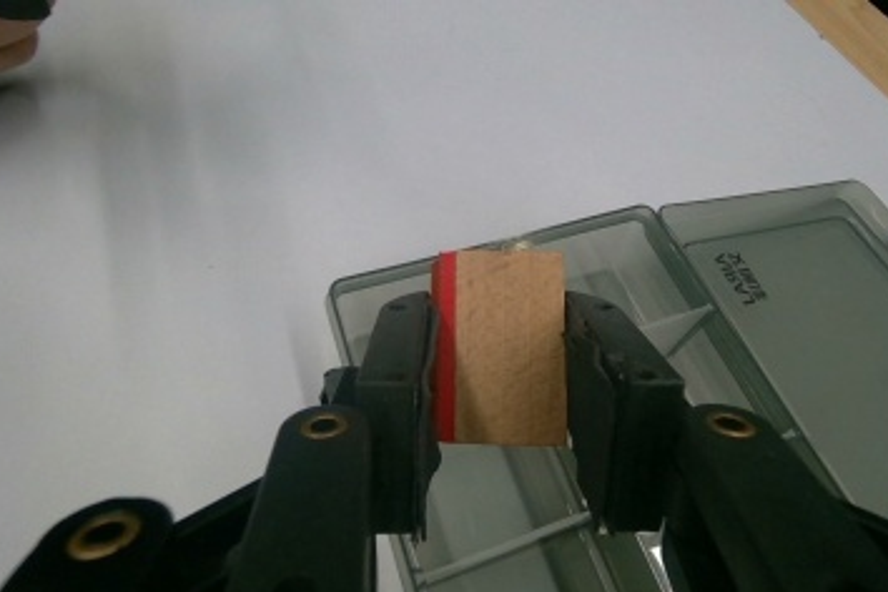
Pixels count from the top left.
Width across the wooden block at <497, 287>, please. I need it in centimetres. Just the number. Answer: 1.9
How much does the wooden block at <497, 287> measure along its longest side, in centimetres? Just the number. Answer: 2.9
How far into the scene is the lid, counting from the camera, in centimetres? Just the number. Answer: 23.8
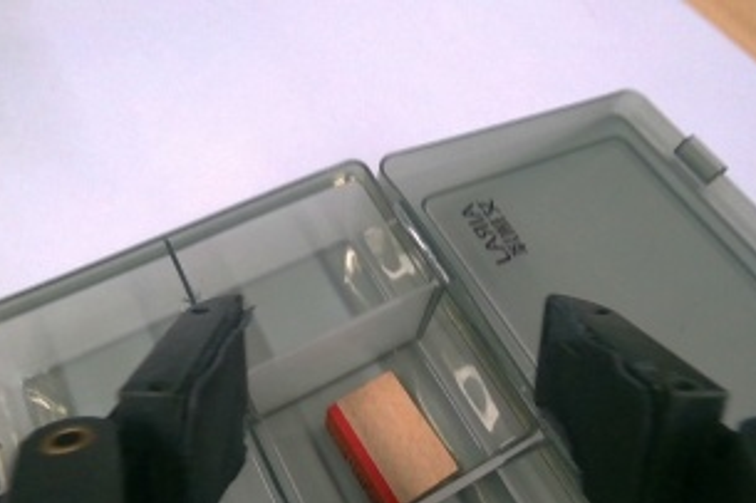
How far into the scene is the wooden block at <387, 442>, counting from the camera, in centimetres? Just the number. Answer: 15.5
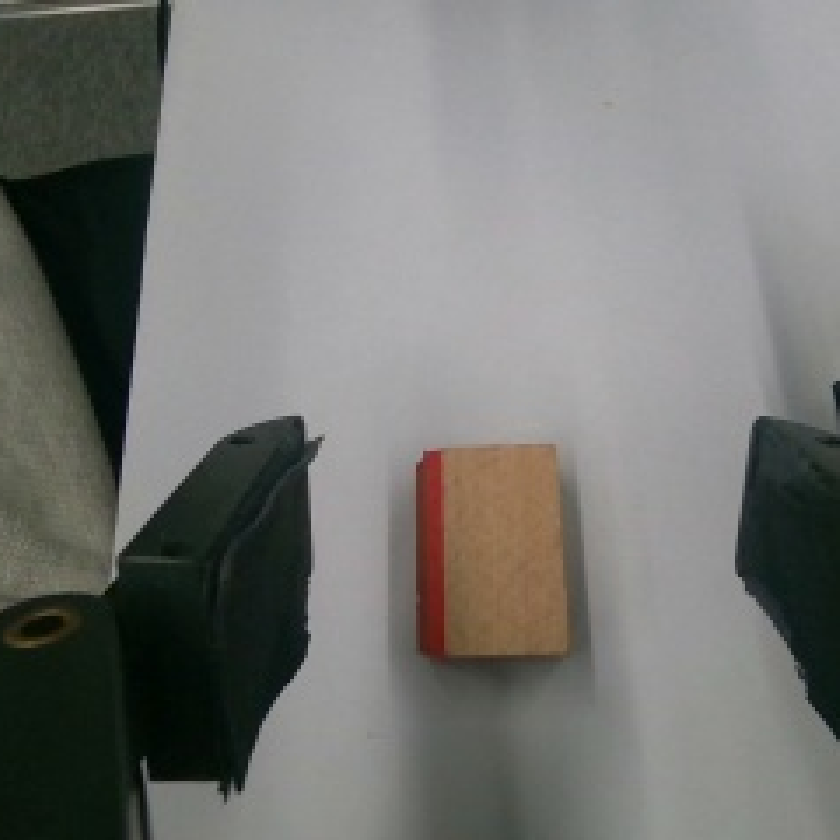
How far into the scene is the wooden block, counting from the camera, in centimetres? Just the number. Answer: 12.4
